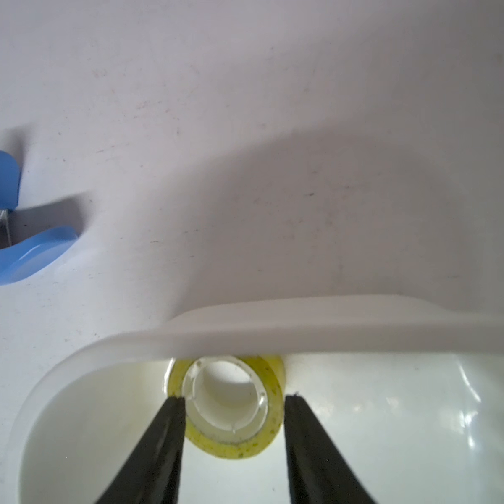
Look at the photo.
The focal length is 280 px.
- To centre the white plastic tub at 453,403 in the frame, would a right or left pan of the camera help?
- Right
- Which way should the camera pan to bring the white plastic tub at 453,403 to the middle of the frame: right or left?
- Right
